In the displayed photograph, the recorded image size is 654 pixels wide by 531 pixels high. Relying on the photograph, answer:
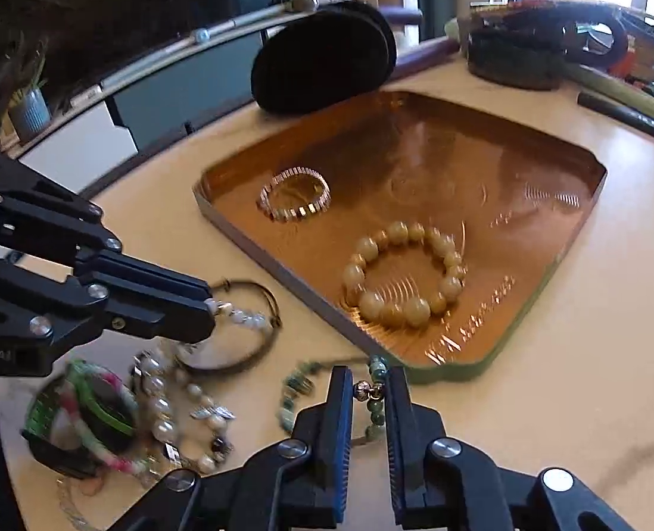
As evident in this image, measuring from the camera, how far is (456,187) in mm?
254

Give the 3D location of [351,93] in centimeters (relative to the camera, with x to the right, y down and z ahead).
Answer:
(2.2, -18.3, 36.1)

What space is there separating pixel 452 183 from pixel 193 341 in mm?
211

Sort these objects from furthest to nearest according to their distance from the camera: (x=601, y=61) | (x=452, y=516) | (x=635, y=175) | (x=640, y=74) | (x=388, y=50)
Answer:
(x=640, y=74) → (x=601, y=61) → (x=388, y=50) → (x=635, y=175) → (x=452, y=516)

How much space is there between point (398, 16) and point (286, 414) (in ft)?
1.589

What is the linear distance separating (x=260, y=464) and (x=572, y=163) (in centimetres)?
31.5

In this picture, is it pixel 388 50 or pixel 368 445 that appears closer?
pixel 368 445

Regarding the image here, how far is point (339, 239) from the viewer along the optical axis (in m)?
0.232

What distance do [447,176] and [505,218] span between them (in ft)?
0.202

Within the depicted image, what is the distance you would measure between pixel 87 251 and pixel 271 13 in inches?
60.08

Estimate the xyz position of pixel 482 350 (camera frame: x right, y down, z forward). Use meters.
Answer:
(0.074, 0.041, 0.161)

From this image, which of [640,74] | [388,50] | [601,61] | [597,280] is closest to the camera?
[597,280]

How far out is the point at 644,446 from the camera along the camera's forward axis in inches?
4.19

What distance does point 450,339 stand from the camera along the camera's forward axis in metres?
0.169

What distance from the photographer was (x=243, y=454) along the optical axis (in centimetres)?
14.6

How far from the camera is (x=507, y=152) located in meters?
0.281

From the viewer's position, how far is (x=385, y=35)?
1.060 ft

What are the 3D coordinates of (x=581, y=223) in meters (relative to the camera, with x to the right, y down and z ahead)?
(0.168, -0.030, 0.201)

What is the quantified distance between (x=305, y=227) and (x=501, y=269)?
0.128 m

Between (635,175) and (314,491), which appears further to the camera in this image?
(635,175)

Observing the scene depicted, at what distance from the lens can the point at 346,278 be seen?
197 millimetres

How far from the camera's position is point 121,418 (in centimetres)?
14.4

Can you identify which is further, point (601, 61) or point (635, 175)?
point (601, 61)
